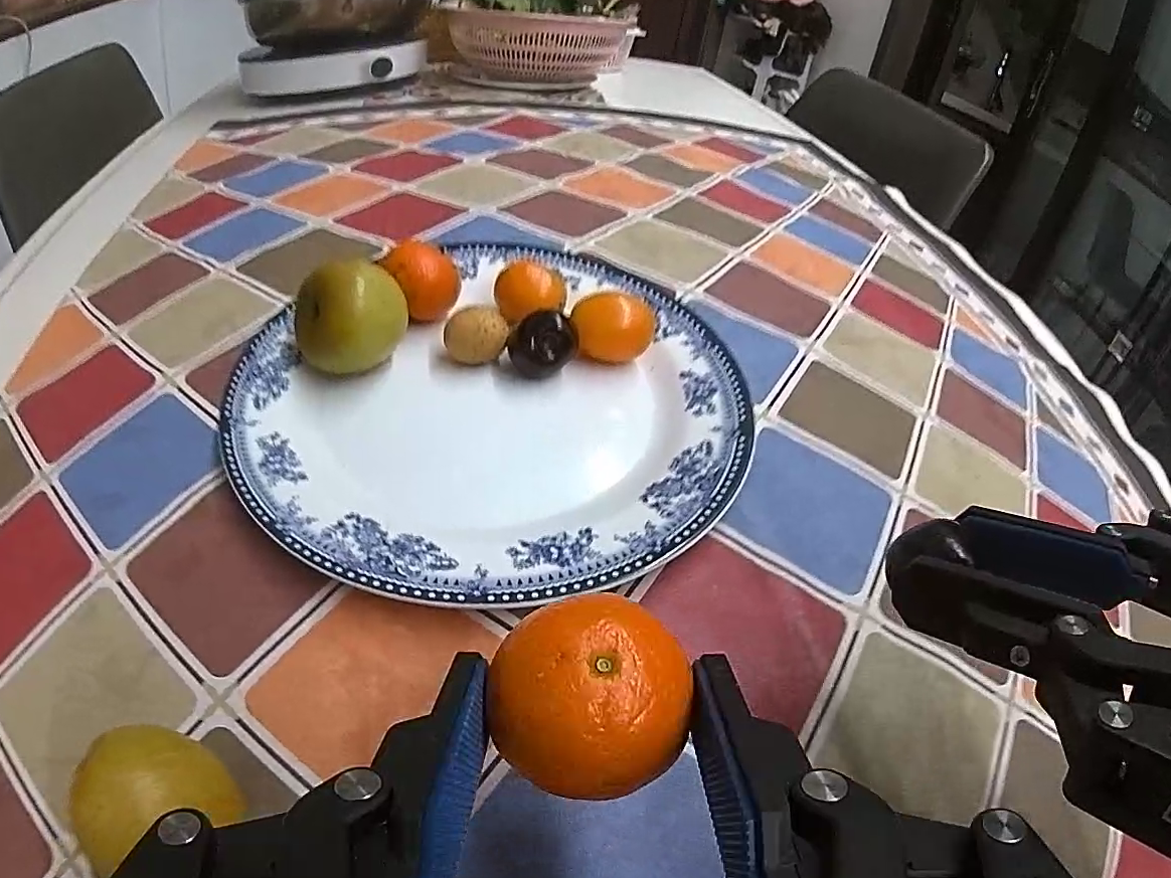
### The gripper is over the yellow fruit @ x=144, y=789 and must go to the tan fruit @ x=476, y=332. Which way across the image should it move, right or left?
right

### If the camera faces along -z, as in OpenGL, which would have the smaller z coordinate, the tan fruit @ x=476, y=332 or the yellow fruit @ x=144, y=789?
the tan fruit

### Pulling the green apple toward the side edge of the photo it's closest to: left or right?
left

